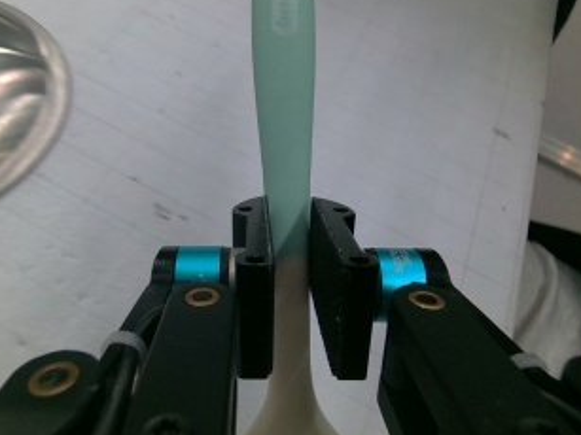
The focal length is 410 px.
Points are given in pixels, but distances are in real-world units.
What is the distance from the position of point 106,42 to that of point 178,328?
208mm

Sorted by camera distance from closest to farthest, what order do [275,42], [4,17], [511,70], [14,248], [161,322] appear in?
[161,322] → [275,42] → [14,248] → [4,17] → [511,70]

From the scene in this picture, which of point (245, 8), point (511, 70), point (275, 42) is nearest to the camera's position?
point (275, 42)

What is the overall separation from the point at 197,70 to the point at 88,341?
14.9 centimetres

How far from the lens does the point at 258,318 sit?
76 mm

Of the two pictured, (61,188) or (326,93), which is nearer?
(61,188)

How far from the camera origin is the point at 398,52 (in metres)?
0.267

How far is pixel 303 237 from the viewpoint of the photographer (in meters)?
0.095

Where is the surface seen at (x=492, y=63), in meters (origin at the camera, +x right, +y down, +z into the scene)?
(0.132, -0.102, 0.283)

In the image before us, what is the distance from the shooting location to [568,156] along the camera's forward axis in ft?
4.011

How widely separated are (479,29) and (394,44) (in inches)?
2.90

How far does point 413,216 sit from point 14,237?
0.182 m

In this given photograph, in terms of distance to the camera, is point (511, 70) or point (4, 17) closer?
point (4, 17)

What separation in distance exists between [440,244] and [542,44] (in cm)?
19.7

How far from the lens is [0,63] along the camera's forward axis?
185mm

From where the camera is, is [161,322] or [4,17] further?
[4,17]

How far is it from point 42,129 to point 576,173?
1366 mm

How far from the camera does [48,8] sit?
0.215 m

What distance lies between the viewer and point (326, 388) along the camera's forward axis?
0.164 meters

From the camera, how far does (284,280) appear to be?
0.308ft

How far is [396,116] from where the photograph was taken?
24.0 centimetres

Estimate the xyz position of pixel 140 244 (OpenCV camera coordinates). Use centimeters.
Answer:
(-6.4, 1.2, 17.0)

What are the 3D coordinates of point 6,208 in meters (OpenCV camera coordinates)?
(-0.120, -0.004, 0.161)
